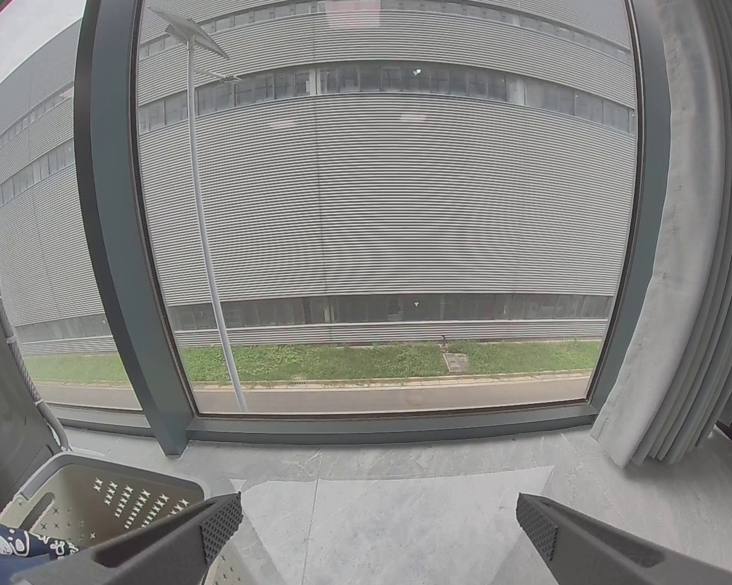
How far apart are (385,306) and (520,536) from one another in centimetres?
67.9

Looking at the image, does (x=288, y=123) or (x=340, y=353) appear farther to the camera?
(x=340, y=353)

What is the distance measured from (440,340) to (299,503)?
23.48 inches

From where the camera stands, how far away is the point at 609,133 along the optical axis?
0.671m

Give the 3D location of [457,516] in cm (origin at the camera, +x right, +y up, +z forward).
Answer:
(22.3, -52.8, 56.7)

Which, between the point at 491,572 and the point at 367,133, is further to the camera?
the point at 367,133

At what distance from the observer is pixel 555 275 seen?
78.8cm

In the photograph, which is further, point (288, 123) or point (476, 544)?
point (288, 123)

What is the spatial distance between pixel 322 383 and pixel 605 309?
949 millimetres

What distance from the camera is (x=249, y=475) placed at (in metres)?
0.713

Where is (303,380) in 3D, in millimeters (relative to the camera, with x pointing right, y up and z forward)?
(-193, -266, 877)

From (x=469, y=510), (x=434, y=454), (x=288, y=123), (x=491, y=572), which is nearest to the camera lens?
(x=491, y=572)

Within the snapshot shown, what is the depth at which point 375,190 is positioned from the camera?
0.735 metres

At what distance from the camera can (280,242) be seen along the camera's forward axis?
2.516ft

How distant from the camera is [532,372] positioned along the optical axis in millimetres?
875

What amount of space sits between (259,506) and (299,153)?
2.925 feet

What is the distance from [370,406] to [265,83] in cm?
95.6

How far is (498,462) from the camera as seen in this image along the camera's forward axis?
2.386ft

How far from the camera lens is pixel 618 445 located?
618mm

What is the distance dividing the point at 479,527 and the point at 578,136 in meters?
1.047

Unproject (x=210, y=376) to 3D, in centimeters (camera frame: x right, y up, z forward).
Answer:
(-50.6, -25.6, 87.3)

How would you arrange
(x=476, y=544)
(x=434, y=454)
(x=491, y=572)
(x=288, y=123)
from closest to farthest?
(x=491, y=572), (x=476, y=544), (x=288, y=123), (x=434, y=454)

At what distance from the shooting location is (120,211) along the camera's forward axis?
2.112 feet
